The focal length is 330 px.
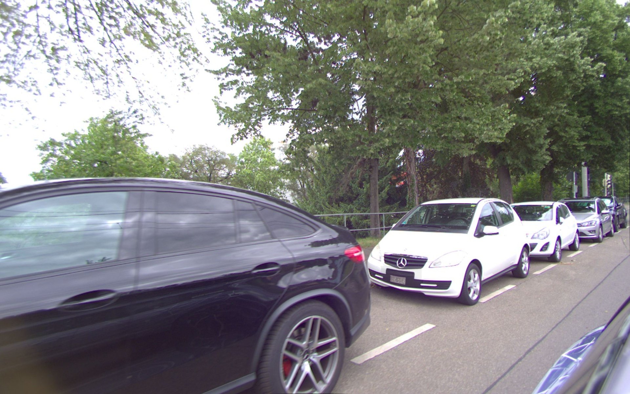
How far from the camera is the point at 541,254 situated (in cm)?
798

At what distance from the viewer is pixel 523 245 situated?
277 inches

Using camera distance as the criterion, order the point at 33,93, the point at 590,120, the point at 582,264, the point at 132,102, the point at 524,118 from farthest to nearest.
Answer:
the point at 590,120 > the point at 524,118 > the point at 33,93 > the point at 582,264 > the point at 132,102

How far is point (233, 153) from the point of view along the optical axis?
4798cm

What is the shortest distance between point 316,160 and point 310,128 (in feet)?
2.84

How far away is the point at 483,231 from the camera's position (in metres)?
5.16

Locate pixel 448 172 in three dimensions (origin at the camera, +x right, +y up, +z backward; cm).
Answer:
(1198, 177, -2831)

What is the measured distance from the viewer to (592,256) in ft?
27.5

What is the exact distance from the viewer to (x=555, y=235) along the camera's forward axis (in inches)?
311

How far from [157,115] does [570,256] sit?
12.0m

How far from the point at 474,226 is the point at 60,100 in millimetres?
10605

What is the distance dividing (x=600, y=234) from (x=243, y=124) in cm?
1287

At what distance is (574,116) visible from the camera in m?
19.5

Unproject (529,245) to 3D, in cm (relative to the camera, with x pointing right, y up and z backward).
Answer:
(450, -104, -671)

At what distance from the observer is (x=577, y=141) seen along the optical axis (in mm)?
19124

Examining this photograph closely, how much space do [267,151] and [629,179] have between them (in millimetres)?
49320

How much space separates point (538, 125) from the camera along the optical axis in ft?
61.3

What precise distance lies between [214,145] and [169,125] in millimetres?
35644

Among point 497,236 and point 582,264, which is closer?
point 497,236

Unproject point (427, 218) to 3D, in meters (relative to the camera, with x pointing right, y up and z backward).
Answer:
(2.55, -0.53, -7.11)

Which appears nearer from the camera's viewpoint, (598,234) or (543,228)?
(543,228)

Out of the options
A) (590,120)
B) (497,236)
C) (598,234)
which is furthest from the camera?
(590,120)

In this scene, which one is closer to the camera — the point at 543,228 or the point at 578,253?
the point at 543,228
